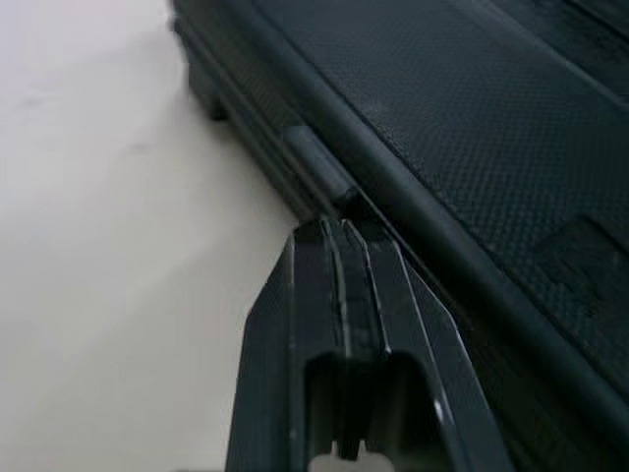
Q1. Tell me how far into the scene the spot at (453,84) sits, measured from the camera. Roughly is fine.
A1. 11 centimeters

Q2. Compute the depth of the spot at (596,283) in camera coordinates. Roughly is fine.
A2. 8 centimeters

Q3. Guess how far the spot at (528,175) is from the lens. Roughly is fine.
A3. 9 centimeters

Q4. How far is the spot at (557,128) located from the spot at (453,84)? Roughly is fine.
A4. 3 centimeters

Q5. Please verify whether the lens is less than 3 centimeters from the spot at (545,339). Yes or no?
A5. No

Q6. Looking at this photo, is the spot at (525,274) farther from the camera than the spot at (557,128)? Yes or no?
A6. No

